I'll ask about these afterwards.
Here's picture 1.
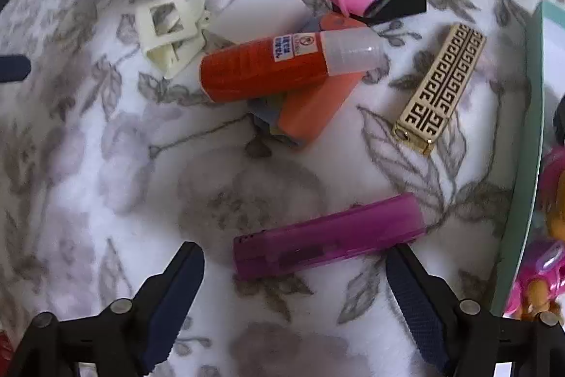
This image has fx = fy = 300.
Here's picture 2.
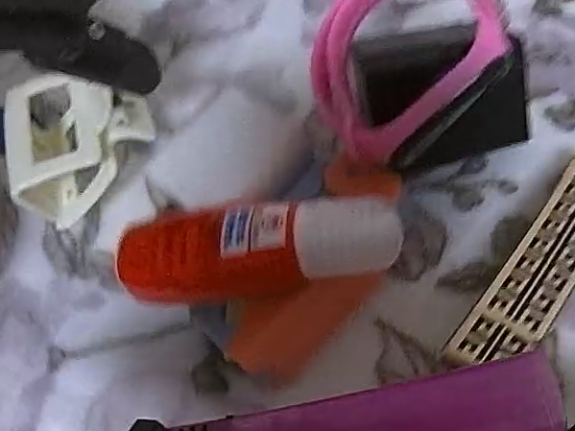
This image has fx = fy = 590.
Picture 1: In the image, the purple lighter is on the right.
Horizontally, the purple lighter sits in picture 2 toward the right.
